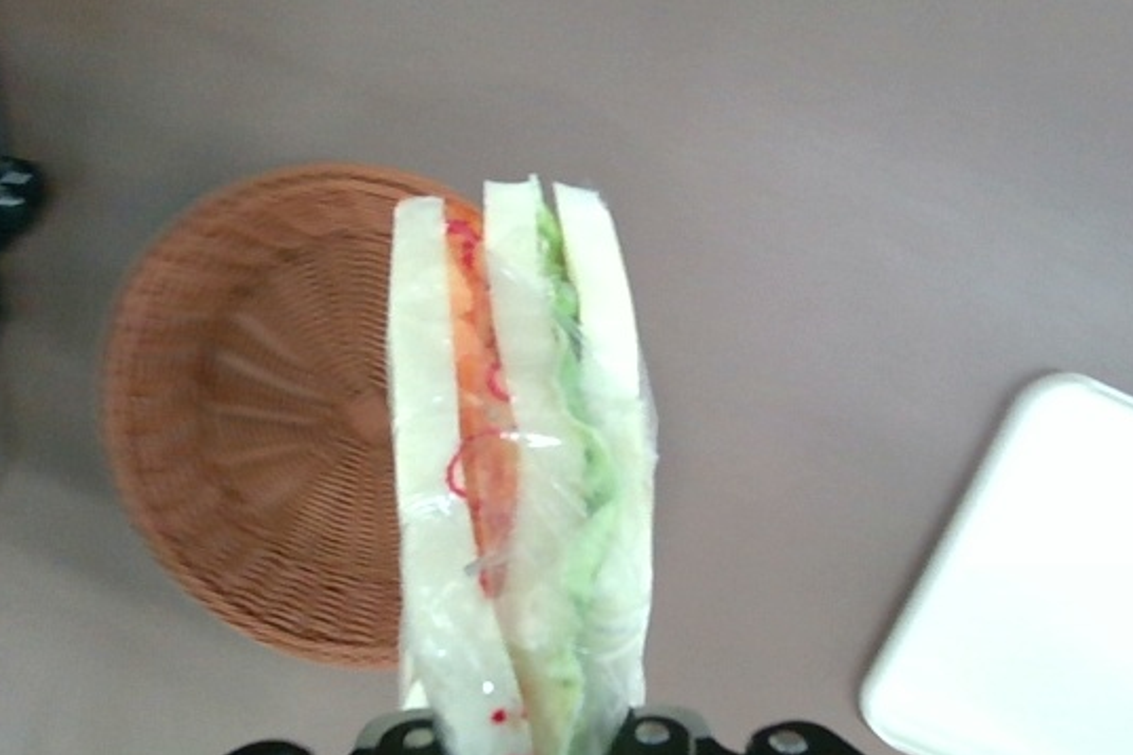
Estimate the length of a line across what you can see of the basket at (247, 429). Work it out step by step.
True size ~ 27.1 cm
Opposite edges: (232, 625), (310, 165)
Size in pixels = sqrt((310 - 232)**2 + (625 - 165)**2) = 467 px
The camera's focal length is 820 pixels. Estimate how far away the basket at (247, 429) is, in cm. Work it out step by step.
Depth = focal length * true size / size in pixels = 820 * 27.1 / 467 = 47.6 cm
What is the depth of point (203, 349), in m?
0.48
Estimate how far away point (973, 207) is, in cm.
46.8
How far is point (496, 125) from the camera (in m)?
0.47
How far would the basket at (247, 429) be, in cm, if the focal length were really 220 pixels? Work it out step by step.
Depth = focal length * true size / size in pixels = 220 * 27.1 / 467 = 12.8 cm
